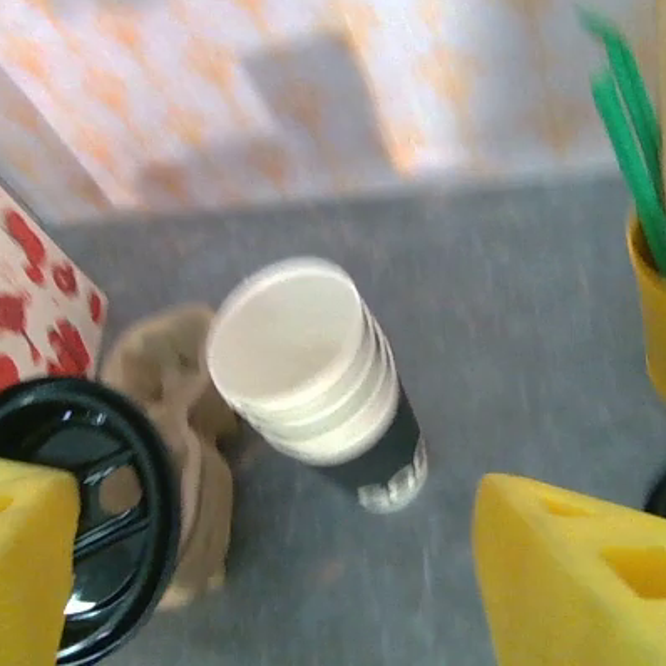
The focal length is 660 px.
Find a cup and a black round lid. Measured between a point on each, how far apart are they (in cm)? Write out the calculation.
Cup: at (298, 352), depth ≈ 33.0 cm
Black round lid: at (72, 424), depth ≈ 22.3 cm
Offset in the image plane ≈ 8.2 cm
Depth offset = 33.0 - 22.3 = 10.7 cm
Distance = sqrt(offset in the image plane^2 + depth offset^2) = sqrt(8.2^2 + 10.7^2) = 13.5 cm
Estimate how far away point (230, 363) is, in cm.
34.3
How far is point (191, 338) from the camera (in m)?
0.52
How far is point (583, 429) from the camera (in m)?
0.40
